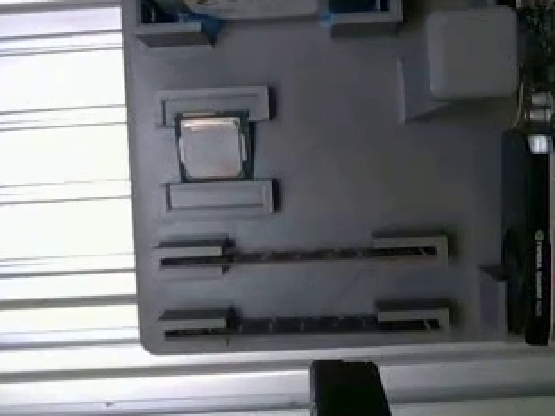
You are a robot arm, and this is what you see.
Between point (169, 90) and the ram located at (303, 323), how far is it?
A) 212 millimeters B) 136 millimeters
B) 136 millimeters
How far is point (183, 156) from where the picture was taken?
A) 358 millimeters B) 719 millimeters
A) 358 millimeters
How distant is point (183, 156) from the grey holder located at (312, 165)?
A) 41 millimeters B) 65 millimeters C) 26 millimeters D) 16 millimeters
B) 65 millimeters
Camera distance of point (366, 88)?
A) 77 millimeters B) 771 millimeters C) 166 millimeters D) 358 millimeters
D) 358 millimeters
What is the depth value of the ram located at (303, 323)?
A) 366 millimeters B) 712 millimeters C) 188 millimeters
A) 366 millimeters
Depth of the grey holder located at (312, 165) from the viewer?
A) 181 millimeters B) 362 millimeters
B) 362 millimeters
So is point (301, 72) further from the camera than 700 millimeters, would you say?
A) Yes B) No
B) No
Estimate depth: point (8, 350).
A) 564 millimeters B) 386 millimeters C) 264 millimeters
B) 386 millimeters
